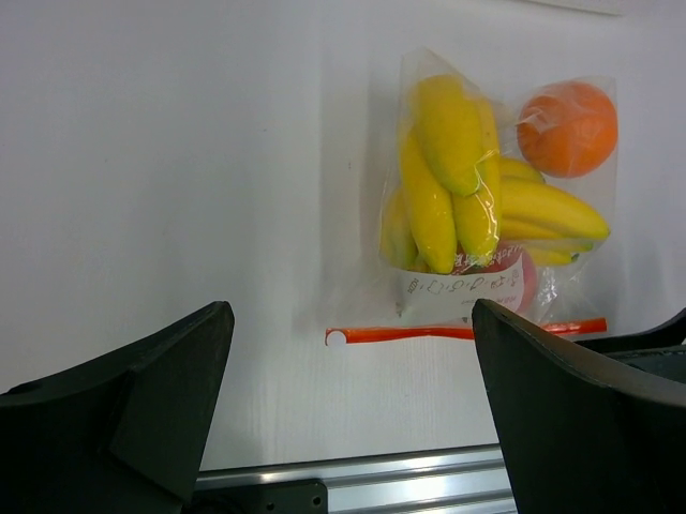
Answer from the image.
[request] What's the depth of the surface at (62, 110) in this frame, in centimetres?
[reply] The camera is 34.8 centimetres from the surface at (62, 110).
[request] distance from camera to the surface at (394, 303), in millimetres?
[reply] It's about 325 millimetres away.
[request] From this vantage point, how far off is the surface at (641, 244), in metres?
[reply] I'd say 0.483 metres.
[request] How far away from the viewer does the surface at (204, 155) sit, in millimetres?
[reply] About 373 millimetres.
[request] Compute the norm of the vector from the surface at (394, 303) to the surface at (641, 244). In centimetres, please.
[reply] I get 34.8 centimetres.
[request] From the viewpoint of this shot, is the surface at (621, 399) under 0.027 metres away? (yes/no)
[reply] no
